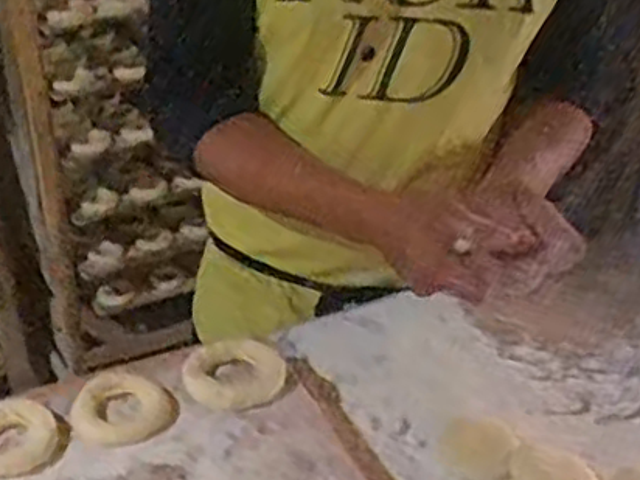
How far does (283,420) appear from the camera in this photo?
0.735 meters

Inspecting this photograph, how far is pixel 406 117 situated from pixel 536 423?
0.327 m

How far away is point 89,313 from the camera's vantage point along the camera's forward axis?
1.895 metres

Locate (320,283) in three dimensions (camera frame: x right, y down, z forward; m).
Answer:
(-0.001, 0.047, 0.979)

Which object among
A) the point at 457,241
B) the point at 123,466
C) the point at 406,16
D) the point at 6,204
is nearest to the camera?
the point at 123,466

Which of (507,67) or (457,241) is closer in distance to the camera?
(457,241)

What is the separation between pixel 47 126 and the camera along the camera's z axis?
62.25 inches

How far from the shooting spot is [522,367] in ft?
2.903

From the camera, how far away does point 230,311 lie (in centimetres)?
104.1

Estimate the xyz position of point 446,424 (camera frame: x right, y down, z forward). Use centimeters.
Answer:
(10.5, 15.8, 79.8)

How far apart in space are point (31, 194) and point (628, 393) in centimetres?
117.9

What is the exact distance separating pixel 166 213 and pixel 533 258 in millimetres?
1122

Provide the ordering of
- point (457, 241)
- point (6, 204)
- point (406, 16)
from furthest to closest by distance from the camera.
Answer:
point (6, 204)
point (406, 16)
point (457, 241)

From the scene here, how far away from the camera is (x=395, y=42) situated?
2.910 feet

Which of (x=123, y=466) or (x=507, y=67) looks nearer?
(x=123, y=466)

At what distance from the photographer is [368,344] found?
872mm

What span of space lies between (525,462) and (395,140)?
373 mm

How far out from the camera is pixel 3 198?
166.8 cm

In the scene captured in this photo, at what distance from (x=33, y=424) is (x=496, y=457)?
1.242ft

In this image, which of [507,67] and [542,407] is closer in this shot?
[542,407]

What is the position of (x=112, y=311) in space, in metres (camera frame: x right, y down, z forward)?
(-0.448, 0.155, 1.906)

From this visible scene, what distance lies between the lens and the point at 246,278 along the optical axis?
39.99 inches

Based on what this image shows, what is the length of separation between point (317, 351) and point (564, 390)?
22.1cm
